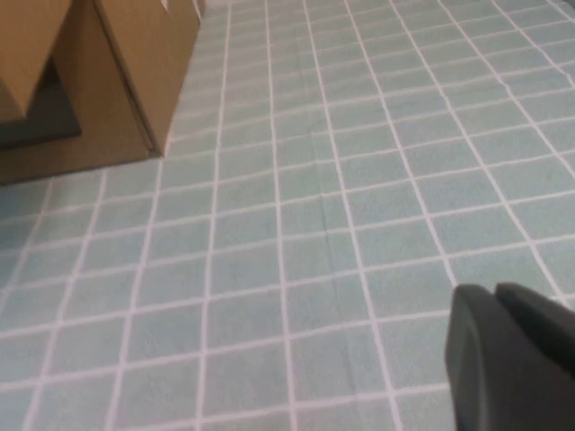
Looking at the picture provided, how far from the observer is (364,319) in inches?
11.71

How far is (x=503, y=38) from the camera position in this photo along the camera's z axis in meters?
0.51

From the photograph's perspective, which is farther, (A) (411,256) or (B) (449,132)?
(B) (449,132)

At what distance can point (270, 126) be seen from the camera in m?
0.47

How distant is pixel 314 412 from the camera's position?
263 mm

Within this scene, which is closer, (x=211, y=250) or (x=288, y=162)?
(x=211, y=250)

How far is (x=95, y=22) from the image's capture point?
0.39 metres

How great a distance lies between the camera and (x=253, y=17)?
67.4cm

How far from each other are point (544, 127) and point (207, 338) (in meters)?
0.28

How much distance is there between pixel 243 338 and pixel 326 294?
0.05m

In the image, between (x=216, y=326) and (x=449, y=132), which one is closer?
(x=216, y=326)

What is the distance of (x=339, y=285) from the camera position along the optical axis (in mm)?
319

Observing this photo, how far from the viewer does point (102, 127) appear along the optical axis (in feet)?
1.44

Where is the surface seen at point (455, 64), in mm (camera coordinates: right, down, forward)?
(157, -141, 489)

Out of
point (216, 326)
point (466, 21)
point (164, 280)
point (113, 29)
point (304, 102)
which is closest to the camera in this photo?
point (216, 326)

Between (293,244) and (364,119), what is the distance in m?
0.15

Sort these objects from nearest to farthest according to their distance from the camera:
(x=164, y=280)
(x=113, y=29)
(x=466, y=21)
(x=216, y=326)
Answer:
1. (x=216, y=326)
2. (x=164, y=280)
3. (x=113, y=29)
4. (x=466, y=21)

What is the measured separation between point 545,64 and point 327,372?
13.47 inches

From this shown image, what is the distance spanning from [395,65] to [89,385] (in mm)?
379

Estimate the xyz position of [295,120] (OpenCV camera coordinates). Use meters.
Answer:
(0.013, -0.087, 0.467)

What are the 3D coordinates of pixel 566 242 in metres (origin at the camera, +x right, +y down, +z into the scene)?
(0.162, 0.012, 0.310)

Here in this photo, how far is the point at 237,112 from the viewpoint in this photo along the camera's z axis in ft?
1.63

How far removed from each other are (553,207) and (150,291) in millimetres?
255
